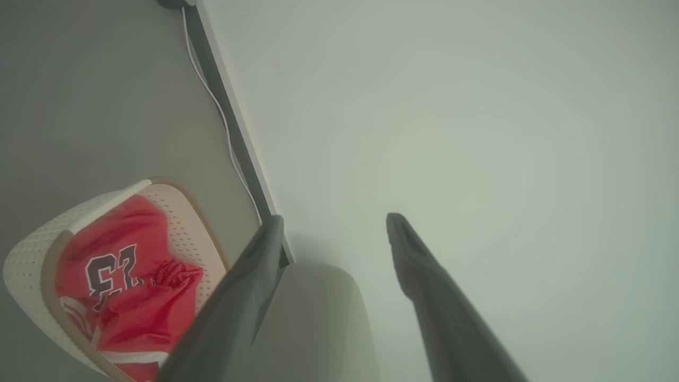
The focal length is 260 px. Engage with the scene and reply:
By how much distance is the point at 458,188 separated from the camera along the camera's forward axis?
2.456 feet

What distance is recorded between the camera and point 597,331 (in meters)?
0.901

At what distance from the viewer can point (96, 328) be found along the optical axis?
0.336 m

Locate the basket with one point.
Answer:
[31, 249]

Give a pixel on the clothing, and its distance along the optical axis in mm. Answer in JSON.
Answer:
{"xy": [127, 287], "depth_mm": 372}

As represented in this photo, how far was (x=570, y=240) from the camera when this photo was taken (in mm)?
756

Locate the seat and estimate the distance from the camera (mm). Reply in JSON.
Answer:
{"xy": [313, 318], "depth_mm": 670}

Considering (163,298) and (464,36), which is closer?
(163,298)

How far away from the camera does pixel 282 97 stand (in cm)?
70.9

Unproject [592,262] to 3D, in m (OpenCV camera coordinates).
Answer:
(0.787, 0.190, 0.773)

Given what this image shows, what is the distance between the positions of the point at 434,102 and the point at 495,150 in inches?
8.24

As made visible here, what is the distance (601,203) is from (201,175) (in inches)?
42.85

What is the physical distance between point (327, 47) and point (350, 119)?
182 mm

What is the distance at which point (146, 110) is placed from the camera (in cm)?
52.4

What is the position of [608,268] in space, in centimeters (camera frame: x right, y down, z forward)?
(84.3, 21.2, 77.2)

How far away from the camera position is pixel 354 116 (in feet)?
2.291

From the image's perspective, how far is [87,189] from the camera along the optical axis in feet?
1.335

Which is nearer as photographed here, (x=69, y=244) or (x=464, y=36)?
(x=69, y=244)

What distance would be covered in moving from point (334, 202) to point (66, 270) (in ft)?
2.113

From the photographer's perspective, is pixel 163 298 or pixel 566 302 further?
pixel 566 302
